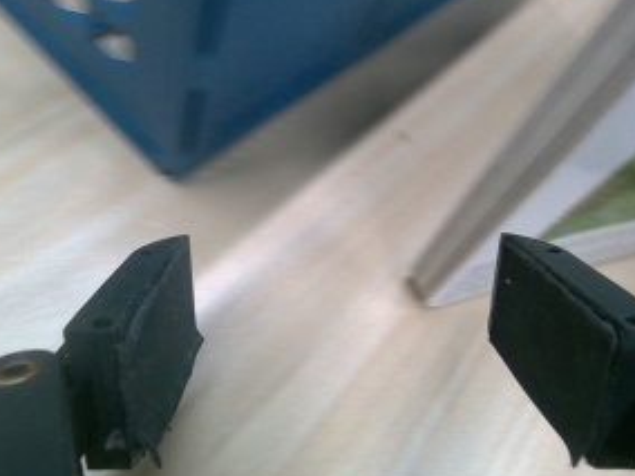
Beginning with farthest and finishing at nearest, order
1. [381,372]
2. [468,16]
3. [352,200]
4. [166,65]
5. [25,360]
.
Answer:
[468,16] → [352,200] → [381,372] → [166,65] → [25,360]

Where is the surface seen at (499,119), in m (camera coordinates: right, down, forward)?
(0.079, -0.052, 0.214)

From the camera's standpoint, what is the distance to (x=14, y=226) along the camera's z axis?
12.2 cm

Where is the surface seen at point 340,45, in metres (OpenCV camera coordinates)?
(0.008, -0.065, 0.164)

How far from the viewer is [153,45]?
107 millimetres

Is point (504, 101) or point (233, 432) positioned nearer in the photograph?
point (233, 432)

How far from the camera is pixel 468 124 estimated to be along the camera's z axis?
20.5cm

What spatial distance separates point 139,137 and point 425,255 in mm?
93

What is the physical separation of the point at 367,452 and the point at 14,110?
0.138 m

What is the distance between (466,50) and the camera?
22.9 cm

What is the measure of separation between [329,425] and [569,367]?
0.071 meters

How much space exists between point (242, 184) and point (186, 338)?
7.0 cm

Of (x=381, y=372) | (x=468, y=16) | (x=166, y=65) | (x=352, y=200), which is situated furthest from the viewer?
(x=468, y=16)

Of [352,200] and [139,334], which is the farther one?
[352,200]

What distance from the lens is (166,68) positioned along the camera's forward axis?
10.8 cm

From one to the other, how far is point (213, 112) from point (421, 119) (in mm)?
100

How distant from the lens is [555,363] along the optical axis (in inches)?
3.08

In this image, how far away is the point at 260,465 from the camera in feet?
0.390

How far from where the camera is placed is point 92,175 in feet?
0.445

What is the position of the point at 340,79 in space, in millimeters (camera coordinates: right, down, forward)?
(9, -62, 189)

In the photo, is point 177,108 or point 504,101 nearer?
point 177,108

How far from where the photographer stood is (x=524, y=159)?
116 millimetres

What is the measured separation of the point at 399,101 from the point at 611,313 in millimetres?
144
